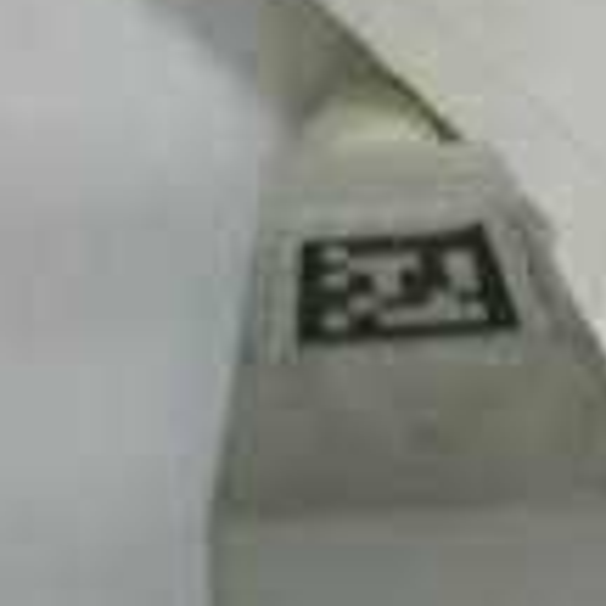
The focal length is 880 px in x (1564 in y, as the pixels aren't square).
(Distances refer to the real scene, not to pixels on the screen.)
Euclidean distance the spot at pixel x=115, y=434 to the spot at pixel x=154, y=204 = 2.4 centimetres
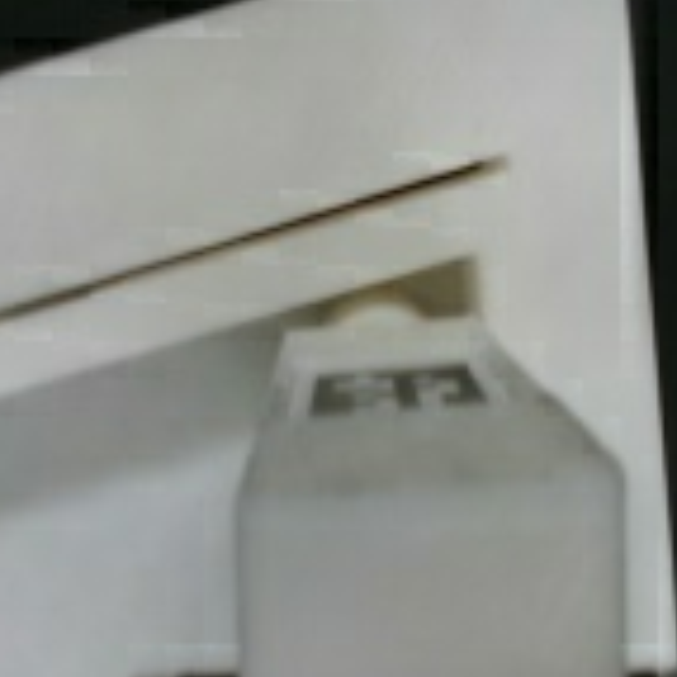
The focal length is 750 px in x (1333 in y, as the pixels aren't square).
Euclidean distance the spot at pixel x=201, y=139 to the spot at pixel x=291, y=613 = 6.8 centimetres
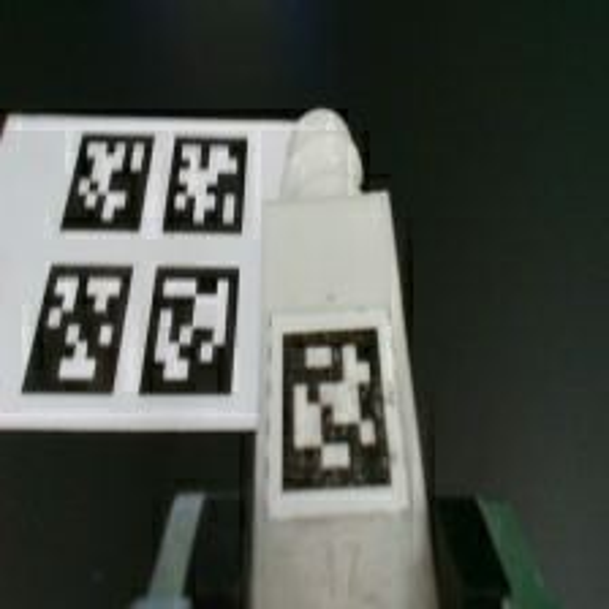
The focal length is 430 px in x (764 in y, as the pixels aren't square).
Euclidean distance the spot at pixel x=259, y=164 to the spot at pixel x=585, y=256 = 20.5 centimetres
